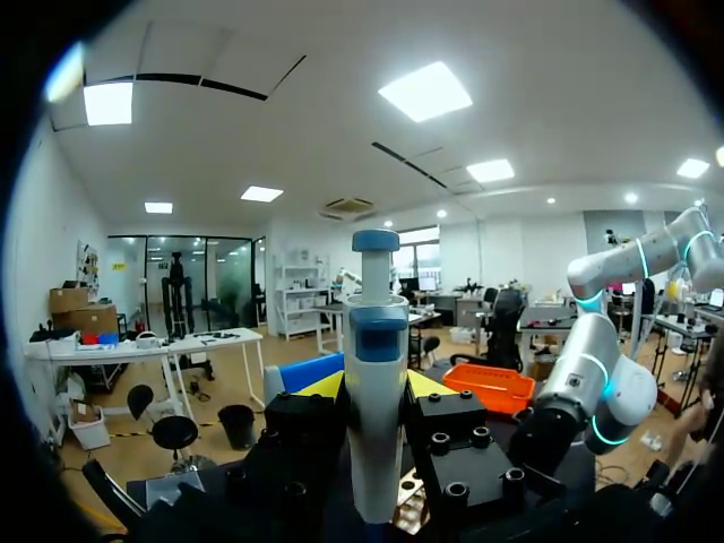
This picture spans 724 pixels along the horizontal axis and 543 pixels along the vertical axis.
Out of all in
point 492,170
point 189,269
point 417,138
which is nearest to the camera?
point 417,138

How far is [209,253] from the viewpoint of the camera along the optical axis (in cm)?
475.5

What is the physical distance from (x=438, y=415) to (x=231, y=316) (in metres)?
6.268

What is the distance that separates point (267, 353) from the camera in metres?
3.564

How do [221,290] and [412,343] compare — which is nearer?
[412,343]

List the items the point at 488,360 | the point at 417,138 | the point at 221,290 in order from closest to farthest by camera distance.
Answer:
the point at 488,360 < the point at 417,138 < the point at 221,290

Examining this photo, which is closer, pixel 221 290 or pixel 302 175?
pixel 302 175

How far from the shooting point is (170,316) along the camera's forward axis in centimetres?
214.9

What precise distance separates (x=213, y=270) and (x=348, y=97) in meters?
5.061

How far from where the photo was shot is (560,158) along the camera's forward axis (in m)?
2.085

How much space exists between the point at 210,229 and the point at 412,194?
15.261 ft

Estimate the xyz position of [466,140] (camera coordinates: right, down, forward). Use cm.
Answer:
(101.6, -156.9, 216.6)

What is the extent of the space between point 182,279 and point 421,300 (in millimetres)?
5008

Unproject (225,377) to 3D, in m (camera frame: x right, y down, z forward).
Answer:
(-1.860, 1.177, 2.431)

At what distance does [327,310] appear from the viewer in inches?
131.65

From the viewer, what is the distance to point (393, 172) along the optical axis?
307.7 cm

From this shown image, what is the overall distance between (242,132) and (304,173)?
123.3 centimetres

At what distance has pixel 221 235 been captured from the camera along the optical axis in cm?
489.9

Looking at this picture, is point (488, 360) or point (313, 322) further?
point (313, 322)

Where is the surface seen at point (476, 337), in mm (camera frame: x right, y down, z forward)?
(1231, 651, 2653)

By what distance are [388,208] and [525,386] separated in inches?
179.38

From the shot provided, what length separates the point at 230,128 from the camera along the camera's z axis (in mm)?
1658

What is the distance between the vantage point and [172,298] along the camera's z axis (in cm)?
219.6
